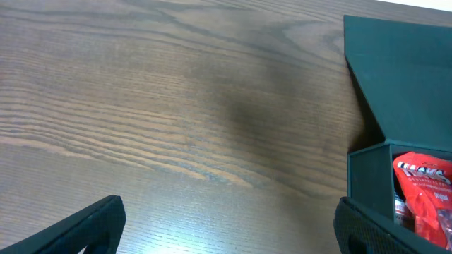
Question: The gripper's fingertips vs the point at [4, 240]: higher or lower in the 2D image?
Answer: Higher.

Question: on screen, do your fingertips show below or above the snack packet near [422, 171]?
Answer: Below.

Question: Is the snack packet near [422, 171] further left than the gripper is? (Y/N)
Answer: N.

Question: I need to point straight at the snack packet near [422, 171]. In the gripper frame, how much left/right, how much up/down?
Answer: Right by 23.4 cm / down by 9.5 cm.

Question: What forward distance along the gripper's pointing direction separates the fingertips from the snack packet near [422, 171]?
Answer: 15.0 cm.

